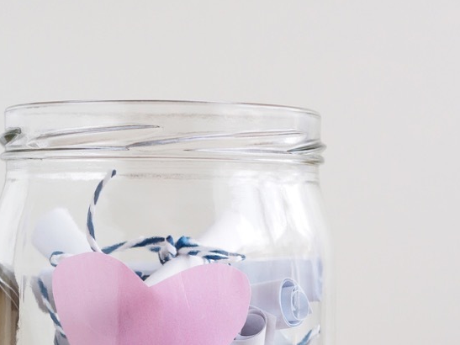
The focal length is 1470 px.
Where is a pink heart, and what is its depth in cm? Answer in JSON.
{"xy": [147, 330], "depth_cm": 35.3}
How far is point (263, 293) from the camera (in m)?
0.369
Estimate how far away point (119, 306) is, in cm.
35.4
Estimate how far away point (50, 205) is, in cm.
38.2
